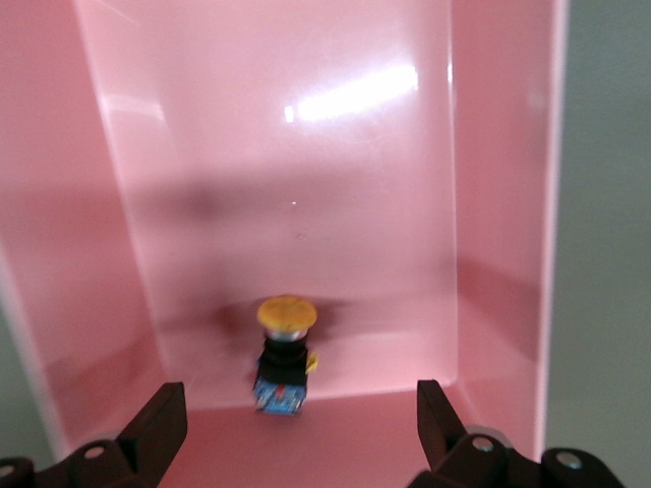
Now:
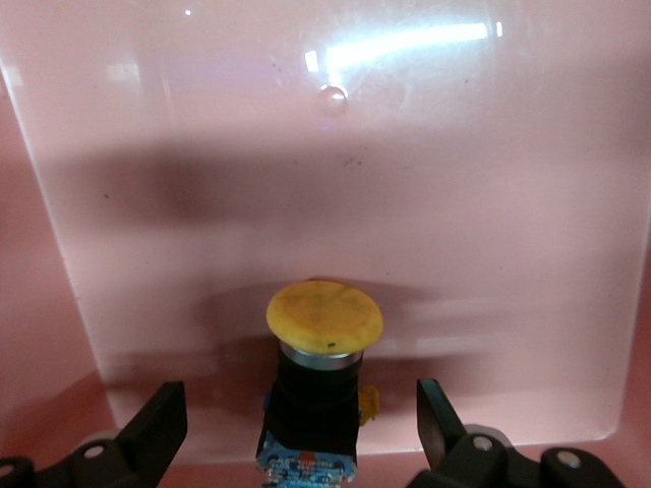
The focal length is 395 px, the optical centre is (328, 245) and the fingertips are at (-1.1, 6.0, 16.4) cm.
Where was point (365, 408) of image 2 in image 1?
[310, 364]
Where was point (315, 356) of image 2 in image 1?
[282, 335]
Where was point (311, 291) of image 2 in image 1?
[281, 302]
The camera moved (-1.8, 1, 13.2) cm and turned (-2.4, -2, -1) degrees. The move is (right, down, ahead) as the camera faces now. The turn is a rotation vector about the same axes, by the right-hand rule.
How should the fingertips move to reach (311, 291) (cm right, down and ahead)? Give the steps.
Same point in image 1: (281, 302)
Lens distortion: small
With the camera's turn undone = (281, 302) rotated by (2.4, 2, 1) degrees = (294, 284)
Parallax in x = 294 - 311 = -17 px
Pixels from centre = 294 - 328 = -34 px
Depth = (focal length * move right - pixels from centre * move ahead) / parallax = (395 * (-1.8) - (-34) * 13.2) / (-17) = (-711 - (-448.8)) / (-17) = -262.2 / (-17) = 15.4 cm
Right of the camera = (x - centre x) * depth / focal length = (311 - 328) * 15.4 / 395 = -0.7 cm
Down from the camera = (y - centre y) * depth / focal length = (291 - 245) * 15.4 / 395 = 1.8 cm
Offset = (right, down, depth) - fingertips = (-0.7, 1.8, 15.4) - (-1.1, 6.0, 16.4) = (0.4, -4.2, -1.0) cm
Between the fingers? no
